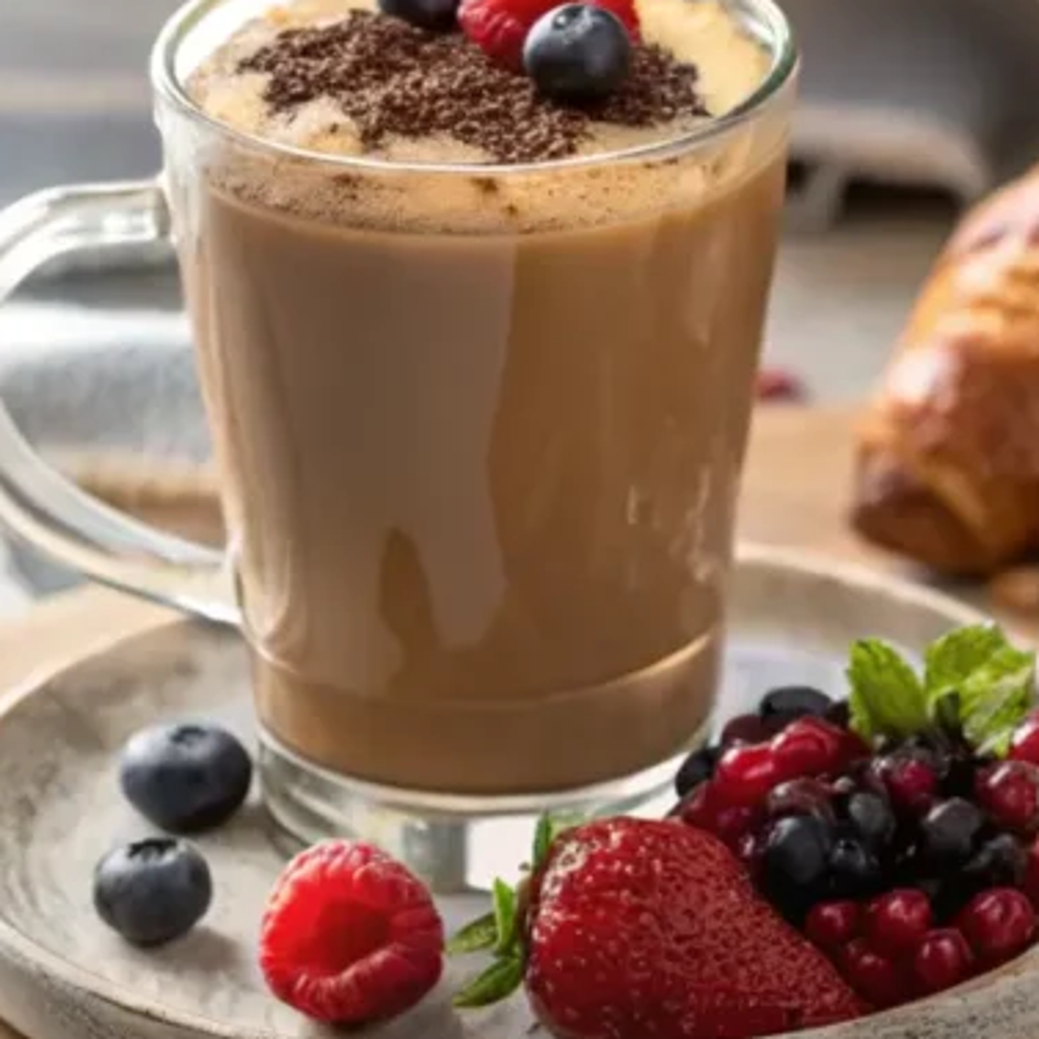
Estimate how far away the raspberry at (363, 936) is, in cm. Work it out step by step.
Opposite edges: (351, 840), (351, 1031)
Physical size ≈ 2.4 cm
Size in pixels = 1031 − 840 = 191 px
Focal length ≈ 6020 px
Depth = focal length × physical size ÷ size in pixels = 6020 × 2.4 ÷ 191 = 75.6 cm
